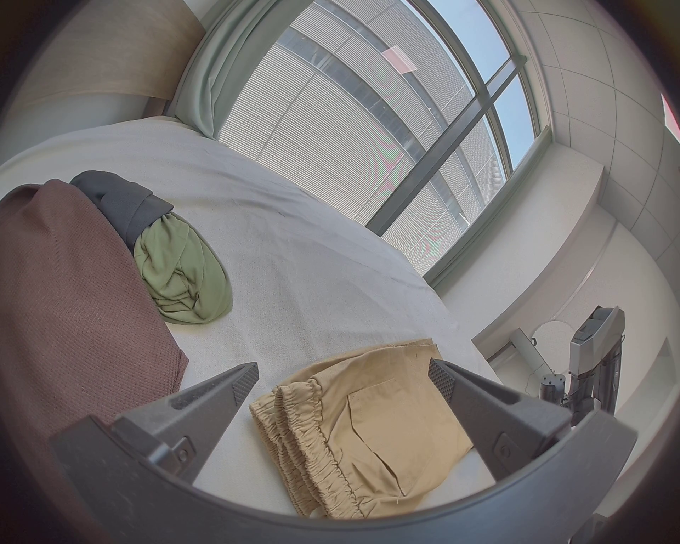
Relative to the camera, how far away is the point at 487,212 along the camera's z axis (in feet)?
5.116

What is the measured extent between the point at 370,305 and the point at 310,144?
3.474ft

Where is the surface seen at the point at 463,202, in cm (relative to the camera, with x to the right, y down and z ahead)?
(126.1, -71.8, 158.8)

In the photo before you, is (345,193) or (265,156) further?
(345,193)

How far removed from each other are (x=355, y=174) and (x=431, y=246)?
3.829ft

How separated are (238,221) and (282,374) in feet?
0.955

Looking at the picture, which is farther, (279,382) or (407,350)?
(407,350)

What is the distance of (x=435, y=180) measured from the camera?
1353 mm

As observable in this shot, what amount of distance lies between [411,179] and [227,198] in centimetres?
138.8

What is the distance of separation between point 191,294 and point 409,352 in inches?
15.14

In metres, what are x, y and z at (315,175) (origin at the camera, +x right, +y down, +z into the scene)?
(-0.165, -0.643, 1.128)

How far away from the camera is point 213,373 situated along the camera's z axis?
0.437ft

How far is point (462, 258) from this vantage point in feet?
5.949

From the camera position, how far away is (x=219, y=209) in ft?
1.013

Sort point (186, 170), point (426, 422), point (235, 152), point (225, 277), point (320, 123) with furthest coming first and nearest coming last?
point (320, 123)
point (235, 152)
point (186, 170)
point (426, 422)
point (225, 277)

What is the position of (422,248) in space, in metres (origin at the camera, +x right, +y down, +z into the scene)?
(0.870, -0.255, 1.834)

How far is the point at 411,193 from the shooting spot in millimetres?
1310

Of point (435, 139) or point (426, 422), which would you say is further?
point (435, 139)

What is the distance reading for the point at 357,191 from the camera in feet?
4.294

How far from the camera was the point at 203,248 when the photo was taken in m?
0.190

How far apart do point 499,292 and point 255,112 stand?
2.470 m

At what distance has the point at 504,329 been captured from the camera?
1.691 m

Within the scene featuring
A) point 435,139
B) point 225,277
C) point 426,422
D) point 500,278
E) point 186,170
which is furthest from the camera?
point 500,278
